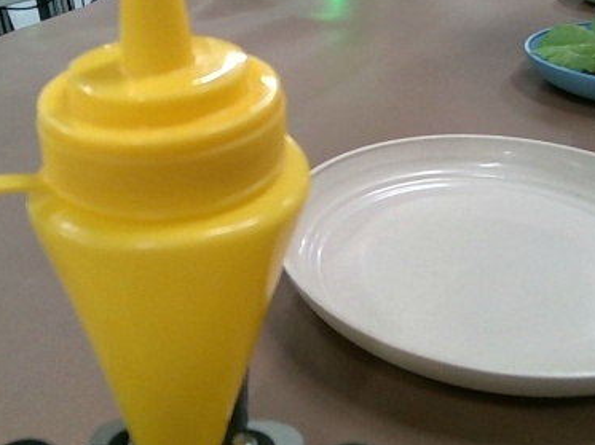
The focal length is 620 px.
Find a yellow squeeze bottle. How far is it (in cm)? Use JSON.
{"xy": [163, 206], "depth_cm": 8.9}
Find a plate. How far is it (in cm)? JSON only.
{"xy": [500, 265], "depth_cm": 28.6}
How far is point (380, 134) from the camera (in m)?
0.444
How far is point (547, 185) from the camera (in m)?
0.336
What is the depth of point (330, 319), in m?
0.237
